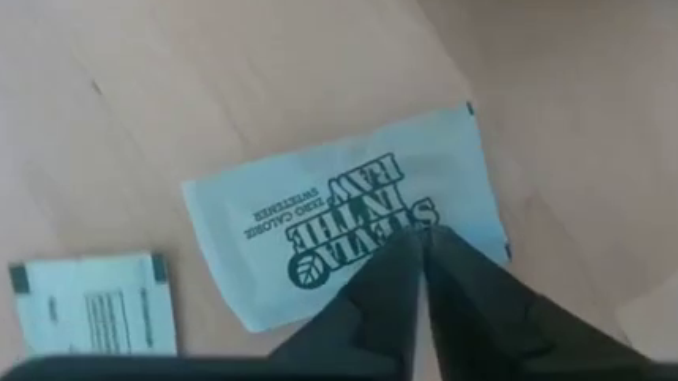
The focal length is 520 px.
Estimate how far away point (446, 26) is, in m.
0.089
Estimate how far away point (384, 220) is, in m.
0.094
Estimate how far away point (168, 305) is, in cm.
9.4
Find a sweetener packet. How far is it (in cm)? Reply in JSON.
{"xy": [301, 211], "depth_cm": 9.3}
